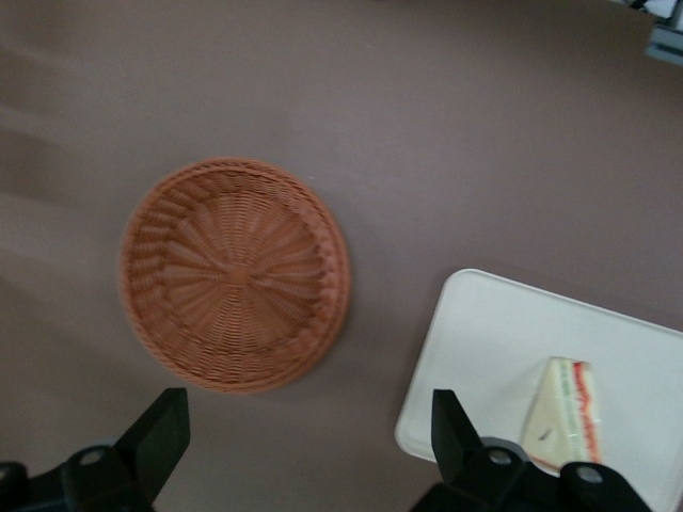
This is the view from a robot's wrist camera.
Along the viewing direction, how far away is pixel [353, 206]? Estimated at 0.544 m.
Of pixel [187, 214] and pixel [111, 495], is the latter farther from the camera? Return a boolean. False
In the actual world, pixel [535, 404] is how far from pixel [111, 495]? Just about 0.570 m.
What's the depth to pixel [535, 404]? The camera is 0.548 m from pixel [535, 404].
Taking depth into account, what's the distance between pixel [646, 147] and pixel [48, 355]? Around 0.854 m.
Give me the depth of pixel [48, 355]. 0.592 m, roughly.
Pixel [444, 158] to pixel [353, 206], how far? My estimate is 0.132 m.
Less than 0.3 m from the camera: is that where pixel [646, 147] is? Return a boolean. False
